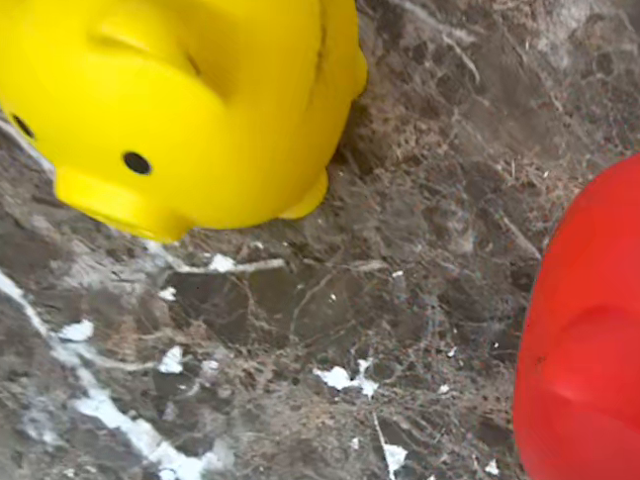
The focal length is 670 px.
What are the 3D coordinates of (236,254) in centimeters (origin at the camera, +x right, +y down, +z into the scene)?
(-2.9, 0.7, 29.2)

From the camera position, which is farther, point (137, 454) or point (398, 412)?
point (137, 454)

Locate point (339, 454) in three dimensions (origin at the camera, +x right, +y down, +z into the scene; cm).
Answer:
(0.7, 7.4, 25.2)

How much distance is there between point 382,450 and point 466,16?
0.174 metres

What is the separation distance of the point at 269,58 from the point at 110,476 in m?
0.156

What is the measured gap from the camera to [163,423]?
0.278 metres

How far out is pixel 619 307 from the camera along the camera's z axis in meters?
0.140

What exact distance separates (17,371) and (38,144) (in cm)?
10.0

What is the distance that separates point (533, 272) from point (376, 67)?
0.351 feet

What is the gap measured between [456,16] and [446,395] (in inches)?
6.00

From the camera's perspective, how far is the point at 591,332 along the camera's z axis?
0.136 m

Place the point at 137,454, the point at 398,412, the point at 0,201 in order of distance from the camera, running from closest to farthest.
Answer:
the point at 398,412
the point at 137,454
the point at 0,201

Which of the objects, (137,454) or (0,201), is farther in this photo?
(0,201)

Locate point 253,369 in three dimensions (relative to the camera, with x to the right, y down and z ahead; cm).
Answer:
(-2.3, 4.7, 27.4)

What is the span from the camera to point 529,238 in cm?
25.5

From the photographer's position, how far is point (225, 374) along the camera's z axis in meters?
0.277

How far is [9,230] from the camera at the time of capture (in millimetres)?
326

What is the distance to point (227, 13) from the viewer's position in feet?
0.705

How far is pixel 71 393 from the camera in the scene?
293 mm

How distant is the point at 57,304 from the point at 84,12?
0.428 ft

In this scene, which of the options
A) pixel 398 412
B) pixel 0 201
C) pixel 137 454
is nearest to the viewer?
pixel 398 412

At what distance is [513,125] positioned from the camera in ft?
0.898
